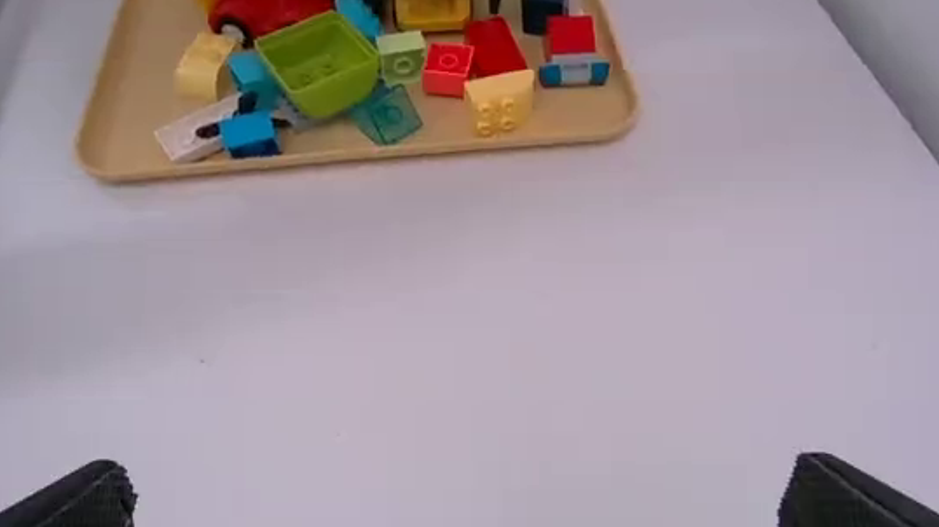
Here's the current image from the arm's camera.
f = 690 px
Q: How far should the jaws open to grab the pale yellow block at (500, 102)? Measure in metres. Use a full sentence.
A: From the image, the width of the pale yellow block at (500, 102) is estimated at 0.041 metres.
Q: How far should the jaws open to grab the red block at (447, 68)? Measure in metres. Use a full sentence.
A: From the image, the width of the red block at (447, 68) is estimated at 0.033 metres.
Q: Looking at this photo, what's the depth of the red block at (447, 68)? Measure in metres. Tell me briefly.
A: The depth of the red block at (447, 68) is 0.469 metres.
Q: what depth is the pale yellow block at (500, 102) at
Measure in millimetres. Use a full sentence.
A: Looking through the camera, the pale yellow block at (500, 102) is about 443 millimetres away.
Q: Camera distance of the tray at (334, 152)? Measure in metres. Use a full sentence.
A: From the lens, the tray at (334, 152) is about 0.442 metres away.
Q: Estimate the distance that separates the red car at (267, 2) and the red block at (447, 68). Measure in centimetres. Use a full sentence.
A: The straight-line distance between the red car at (267, 2) and the red block at (447, 68) is 15.3 centimetres.
